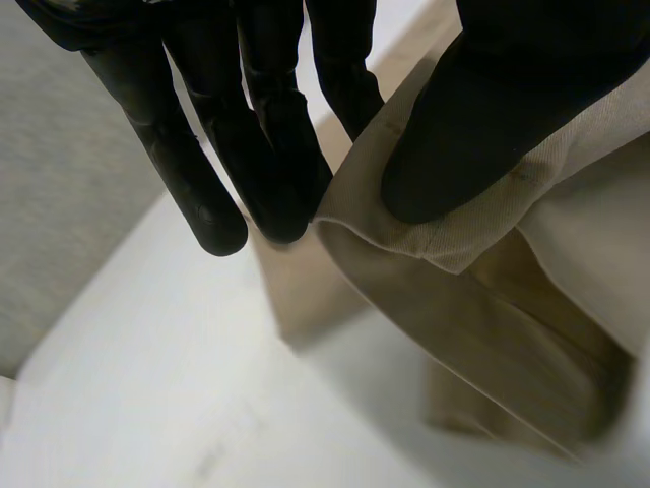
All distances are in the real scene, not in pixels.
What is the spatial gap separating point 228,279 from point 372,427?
244 millimetres

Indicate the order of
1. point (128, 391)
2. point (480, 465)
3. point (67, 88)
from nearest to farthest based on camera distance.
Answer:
point (480, 465)
point (128, 391)
point (67, 88)

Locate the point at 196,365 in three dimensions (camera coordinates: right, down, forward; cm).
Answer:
(-11.6, 10.6, 35.6)

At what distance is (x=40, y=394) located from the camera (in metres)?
0.568

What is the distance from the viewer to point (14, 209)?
643 mm

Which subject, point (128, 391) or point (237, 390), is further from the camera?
point (128, 391)

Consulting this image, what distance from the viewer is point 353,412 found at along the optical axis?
231mm

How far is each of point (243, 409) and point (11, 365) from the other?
2.127ft

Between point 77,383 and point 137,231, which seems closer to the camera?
point 77,383

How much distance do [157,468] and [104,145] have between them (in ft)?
1.891

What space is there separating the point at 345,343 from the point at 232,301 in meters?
0.156

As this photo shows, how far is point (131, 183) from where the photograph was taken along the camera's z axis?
28.76 inches

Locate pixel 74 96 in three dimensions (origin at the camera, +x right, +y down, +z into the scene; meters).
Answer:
(-0.413, -0.249, 0.649)

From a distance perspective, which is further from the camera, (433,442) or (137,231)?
(137,231)

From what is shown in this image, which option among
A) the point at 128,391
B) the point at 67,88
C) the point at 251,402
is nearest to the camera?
the point at 251,402

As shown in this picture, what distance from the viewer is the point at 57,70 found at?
2.063ft

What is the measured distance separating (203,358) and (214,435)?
8.1cm

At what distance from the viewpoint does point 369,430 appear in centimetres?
21.9

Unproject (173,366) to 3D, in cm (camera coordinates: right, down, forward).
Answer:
(-14.6, 11.4, 37.9)

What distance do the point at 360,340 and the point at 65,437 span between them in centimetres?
39.4

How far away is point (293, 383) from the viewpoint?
0.272m

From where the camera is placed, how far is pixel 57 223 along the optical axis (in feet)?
2.236

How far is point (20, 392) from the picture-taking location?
2.060 ft
